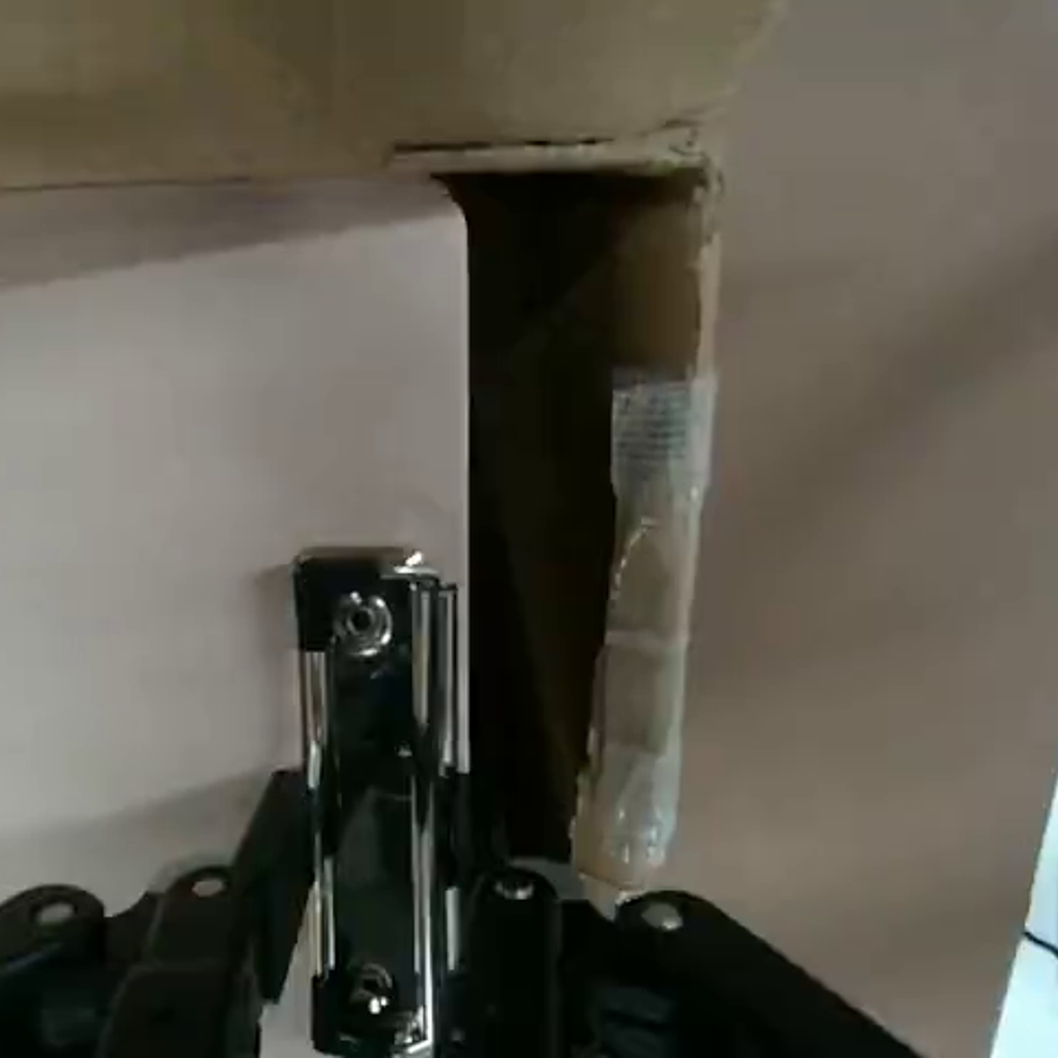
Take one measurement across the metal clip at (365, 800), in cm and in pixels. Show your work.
True size ~ 2.3 cm
Opposite edges: (312, 803), (451, 797)
Size in the image = sqrt((451 - 312)**2 + (803 - 797)**2) = 139 px
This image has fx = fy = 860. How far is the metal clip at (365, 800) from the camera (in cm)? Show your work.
Depth = focal length * true size / size in the image = 860 * 2.3 / 139 = 14.2 cm
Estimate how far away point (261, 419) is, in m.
0.15
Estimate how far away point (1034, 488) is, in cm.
41.5
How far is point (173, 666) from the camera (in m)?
0.16
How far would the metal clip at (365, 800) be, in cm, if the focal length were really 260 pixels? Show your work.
Depth = focal length * true size / size in the image = 260 * 2.3 / 139 = 4.3 cm
